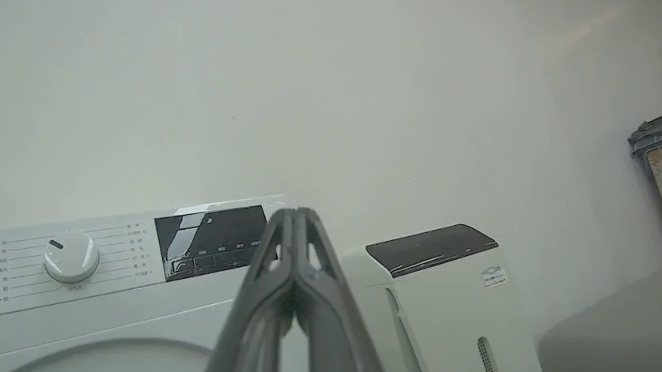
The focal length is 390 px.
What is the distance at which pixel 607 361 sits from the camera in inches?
41.09

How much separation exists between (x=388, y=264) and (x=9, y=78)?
0.855 meters

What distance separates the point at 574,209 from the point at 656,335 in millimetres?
661

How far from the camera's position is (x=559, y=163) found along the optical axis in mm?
1584

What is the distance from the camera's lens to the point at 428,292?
0.826m

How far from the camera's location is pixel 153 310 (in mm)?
429

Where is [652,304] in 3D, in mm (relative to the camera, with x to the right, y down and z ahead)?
(984, 363, 1198)

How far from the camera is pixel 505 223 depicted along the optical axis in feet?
4.344

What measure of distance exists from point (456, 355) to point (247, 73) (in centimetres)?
81.7

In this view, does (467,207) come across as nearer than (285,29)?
No

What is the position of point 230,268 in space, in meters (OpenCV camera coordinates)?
(-0.131, 0.108, 0.490)

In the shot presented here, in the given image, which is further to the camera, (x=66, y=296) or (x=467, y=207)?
(x=467, y=207)

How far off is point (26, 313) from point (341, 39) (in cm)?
103.1

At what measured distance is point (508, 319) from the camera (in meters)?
0.913

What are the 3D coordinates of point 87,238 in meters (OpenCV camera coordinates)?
(-0.276, 0.060, 0.413)

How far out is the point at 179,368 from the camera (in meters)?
0.433

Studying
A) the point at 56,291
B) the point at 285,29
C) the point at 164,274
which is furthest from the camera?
the point at 285,29

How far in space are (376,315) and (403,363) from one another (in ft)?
0.366

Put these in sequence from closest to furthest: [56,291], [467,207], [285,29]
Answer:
1. [56,291]
2. [285,29]
3. [467,207]

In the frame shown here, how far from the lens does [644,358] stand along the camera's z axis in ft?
3.195

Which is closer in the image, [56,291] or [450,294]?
[56,291]

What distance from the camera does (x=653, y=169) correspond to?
72.40 inches

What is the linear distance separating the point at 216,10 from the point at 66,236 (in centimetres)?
76.2
